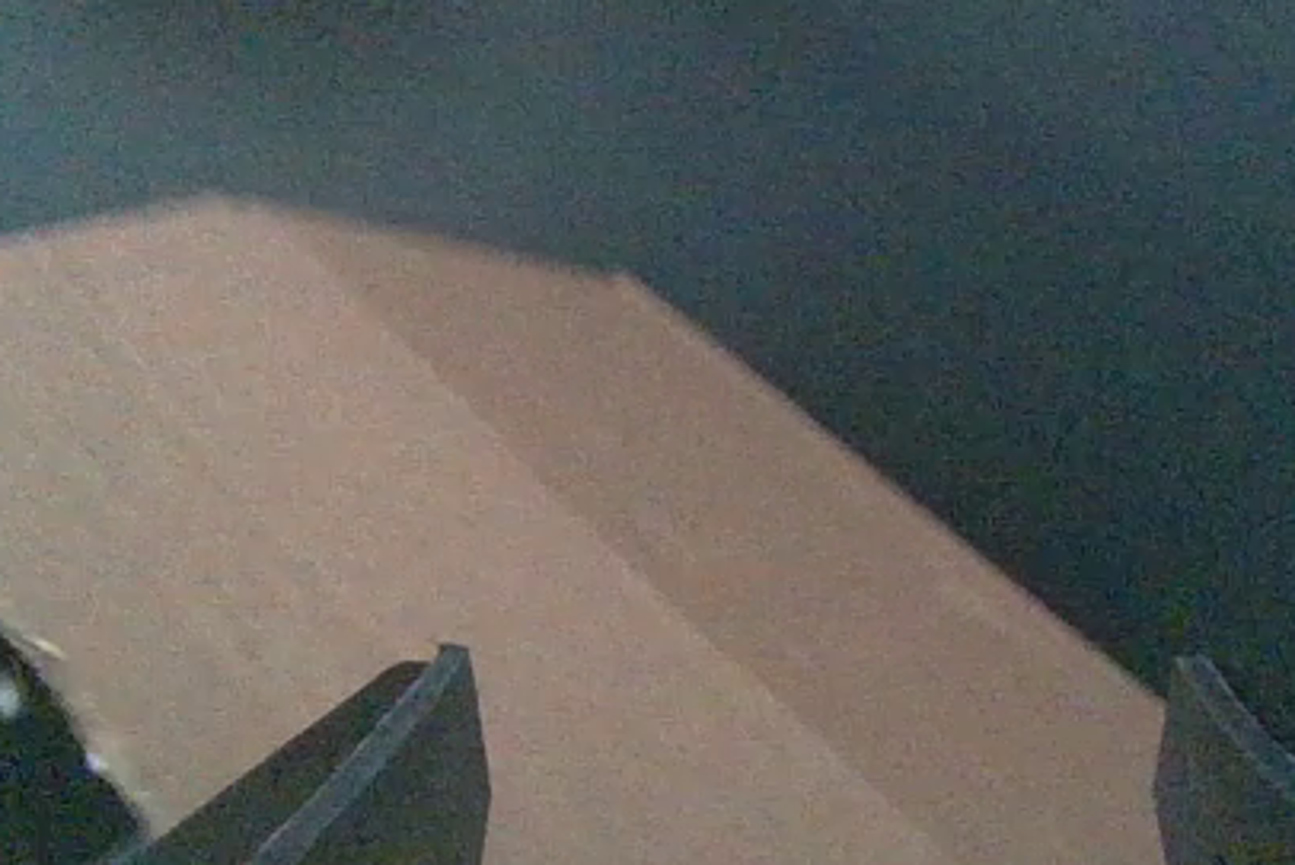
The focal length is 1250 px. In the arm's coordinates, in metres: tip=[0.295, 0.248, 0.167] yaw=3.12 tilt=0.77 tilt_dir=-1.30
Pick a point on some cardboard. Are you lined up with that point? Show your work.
Cardboard: pixel (422, 416)
Where the gripper would land if lowered straight down: (1015, 675)
Offset right in the image ≈ -0.076 m
Offset up in the image ≈ 0.036 m
Image right, in the arm's axes = (cos(yaw), sin(yaw)) = (cos(3.12), sin(3.12)) = (-1.000, 0.022)
Image up, in the arm's axes = (-sin(yaw), cos(yaw)) = (-0.022, -1.000)
Move = offset right * image right + offset up * image up = -0.076 * (-1.000, 0.022) + 0.036 * (-0.022, -1.000) = (0.075, -0.038) m
Target = tip + move = (0.295, 0.248) + (0.075, -0.038) = (0.370, 0.210) m
Length of the move = sqrt(0.075^2 + (-0.038)^2) = 0.084 m
Lined up (within 0.02 m)? 0.084 >= 0.02, so no
